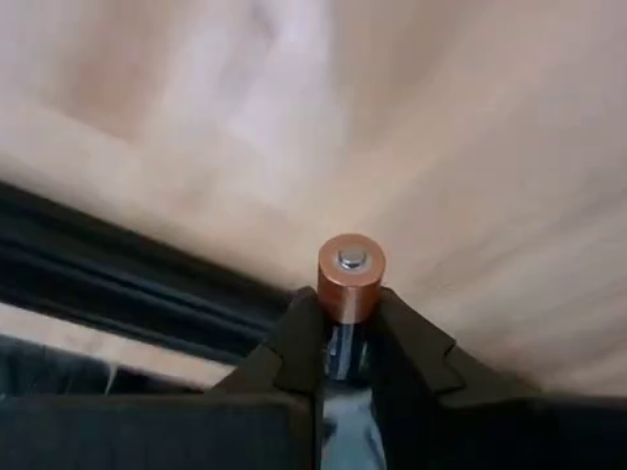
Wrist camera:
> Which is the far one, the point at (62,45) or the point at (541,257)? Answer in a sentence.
Of the pair the point at (62,45) and the point at (541,257), the one farther out is the point at (541,257).
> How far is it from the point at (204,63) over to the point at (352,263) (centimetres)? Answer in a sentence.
Taking depth into account, the point at (204,63) and the point at (352,263) are 7.6 cm apart.
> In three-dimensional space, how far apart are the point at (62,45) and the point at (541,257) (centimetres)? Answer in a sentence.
Taking depth into account, the point at (62,45) and the point at (541,257) are 19.1 cm apart.
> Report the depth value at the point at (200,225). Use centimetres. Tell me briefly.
The depth at the point at (200,225) is 17.9 cm.
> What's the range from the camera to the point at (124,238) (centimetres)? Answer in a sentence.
The estimated depth of the point at (124,238) from the camera is 18.5 cm.
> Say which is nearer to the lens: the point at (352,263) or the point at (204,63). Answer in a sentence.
When the point at (352,263) and the point at (204,63) are compared by distance to the camera, the closer is the point at (352,263).
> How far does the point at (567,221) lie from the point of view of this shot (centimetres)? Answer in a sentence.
Along the camera's viewing axis, the point at (567,221) is 16.2 cm out.
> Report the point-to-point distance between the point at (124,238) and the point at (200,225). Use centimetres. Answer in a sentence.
The estimated distance from the point at (200,225) to the point at (124,238) is 3.6 cm.
